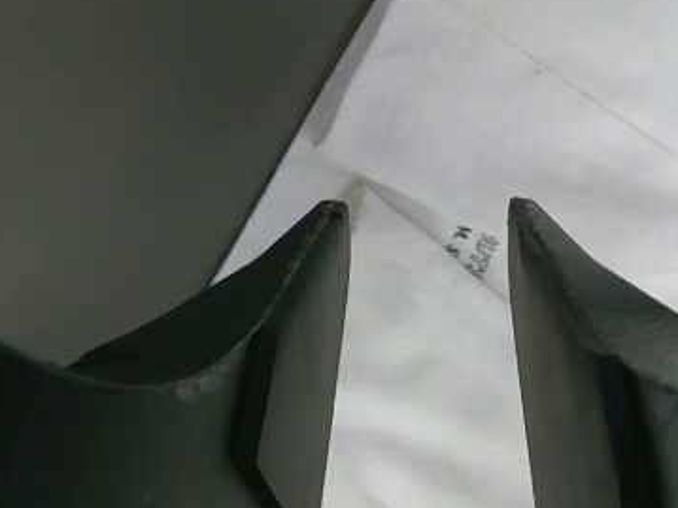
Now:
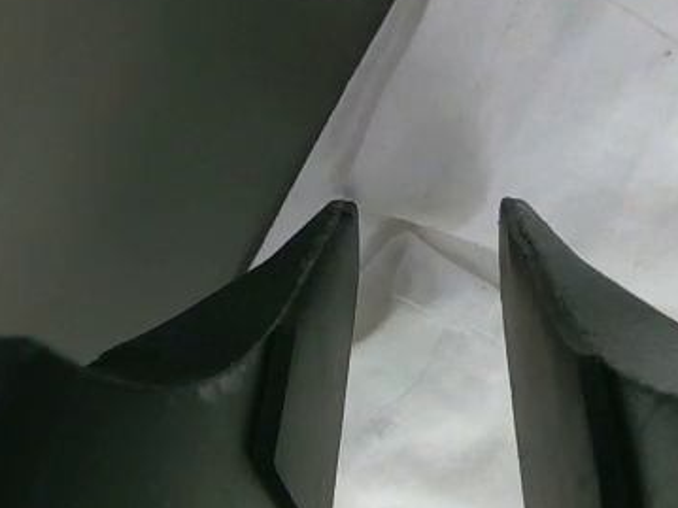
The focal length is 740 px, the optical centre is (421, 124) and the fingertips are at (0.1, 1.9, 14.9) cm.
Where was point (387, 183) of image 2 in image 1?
[351, 151]
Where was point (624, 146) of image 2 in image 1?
[512, 136]
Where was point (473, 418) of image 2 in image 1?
[411, 334]
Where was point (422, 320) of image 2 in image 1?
[374, 252]
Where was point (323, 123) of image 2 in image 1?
[306, 113]
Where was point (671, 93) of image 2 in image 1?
[542, 100]
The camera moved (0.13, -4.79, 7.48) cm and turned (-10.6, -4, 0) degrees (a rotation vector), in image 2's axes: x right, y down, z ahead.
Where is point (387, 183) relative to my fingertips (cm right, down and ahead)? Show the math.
In image 1: (351, 151)
Lens distortion: small
With the camera's turn undone = (351, 151) rotated by (10.6, 4, 0) degrees = (403, 13)
Disparity in y = 13 - 183 = -170 px
Pixels from centre = 13 - 124 = -111 px
Depth = (focal length · move down - pixels from centre · move ahead) / disparity = (740 · (-4.79) - (-111) · 7.48) / (-170) = (-3544.6 - (-830.28)) / (-170) = -2714.32 / (-170) = 16.0 cm
Right of the camera = (x - centre x) · depth / focal length = (387 - 421) · 16.0 / 740 = -0.7 cm
Down from the camera = (y - centre y) · depth / focal length = (183 - 124) · 16.0 / 740 = 1.3 cm
From the fingertips = (right, down, depth) - fingertips = (-0.7, 1.3, 16.0) - (0.1, 1.9, 14.9) = (-0.8, -0.6, 1.1) cm
Would closing now pinch that exact spot? maybe
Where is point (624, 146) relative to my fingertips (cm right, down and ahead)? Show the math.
In image 1: (512, 136)
Lens distortion: small
With the camera's turn undone = (512, 136) rotated by (10.6, 4, 0) degrees = (567, -3)
Disparity in y = -3 - 146 = -149 px
Pixels from centre = -3 - 124 = -127 px
Depth = (focal length · move down - pixels from centre · move ahead) / disparity = (740 · (-4.79) - (-127) · 7.48) / (-149) = (-3544.6 - (-949.96)) / (-149) = -2594.64 / (-149) = 17.4 cm
Right of the camera = (x - centre x) · depth / focal length = (624 - 421) · 17.4 / 740 = 4.8 cm
Down from the camera = (y - centre y) · depth / focal length = (146 - 124) · 17.4 / 740 = 0.5 cm
From the fingertips = (right, down, depth) - fingertips = (4.8, 0.5, 17.4) - (0.1, 1.9, 14.9) = (4.7, -1.4, 2.5) cm
Would closing now pinch that exact spot? no
